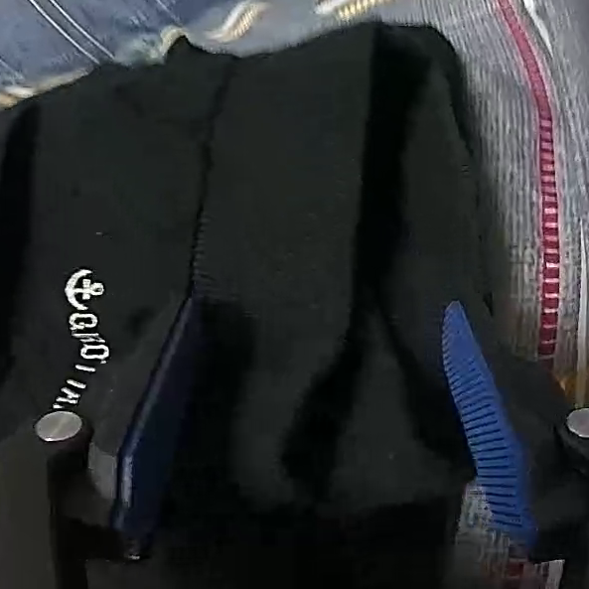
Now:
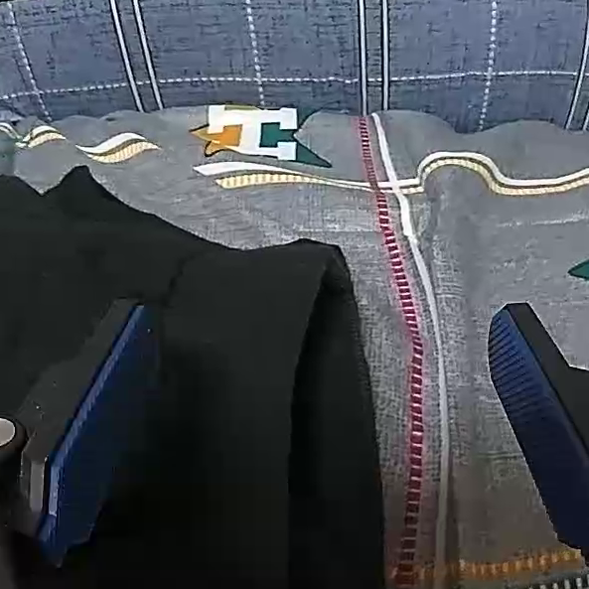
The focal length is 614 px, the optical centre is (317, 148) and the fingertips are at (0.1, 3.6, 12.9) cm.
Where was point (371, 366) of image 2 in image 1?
[488, 140]
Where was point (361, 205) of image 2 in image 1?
out of view
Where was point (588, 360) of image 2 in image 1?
out of view
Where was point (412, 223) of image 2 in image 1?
out of view
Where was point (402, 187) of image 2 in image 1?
out of view
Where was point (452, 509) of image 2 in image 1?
out of view
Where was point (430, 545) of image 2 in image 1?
[571, 347]
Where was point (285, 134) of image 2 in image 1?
out of view
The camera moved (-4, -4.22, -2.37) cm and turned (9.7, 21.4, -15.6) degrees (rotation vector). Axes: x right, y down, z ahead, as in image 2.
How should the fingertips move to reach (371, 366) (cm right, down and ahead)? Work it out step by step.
In image 1: (488, 140)
Lens distortion: small
Corrected for the turn = (488, 140) rotated by (-9.7, -21.4, 15.6) degrees = (239, 258)
Disparity in x = 239 − 371 = -132 px
Pixels from centre = 239 − 317 = -78 px
Depth = (focal length × move right − pixels from centre × move ahead) / disparity = (614 × (-4) − (-78) × (-2.37)) / (-132) = (-2456 − 184.86) / (-132) = -2640.86 / (-132) = 20.0 cm
Right of the camera ≈ 1.9 cm
Down from the camera ≈ 7.4 cm
From the fingertips = (right, down, depth) − fingertips = (1.9, 7.4, 20.0) − (0.1, 3.6, 12.9) = (1.8, 3.8, 7.1) cm
Would the fingertips close on that exact spot? no
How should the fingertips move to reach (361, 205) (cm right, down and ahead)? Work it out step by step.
In image 1: out of view, so can't triangulate
Depth ≈ 29.1 cm
Right of the camera = (x − centre x) × depth / focal length = (361 − 317) × 29.1 / 614 = 2.1 cm
Down from the camera = (y − centre y) × depth / focal length = (205 − 148) × 29.1 / 614 = 2.7 cm
From the fingertips = (right, down, depth) − fingertips = (2.1, 2.7, 29.1) − (0.1, 3.6, 12.9) = (2.0, -0.9, 16.2) cm
Would the fingertips close on that exact spot? no
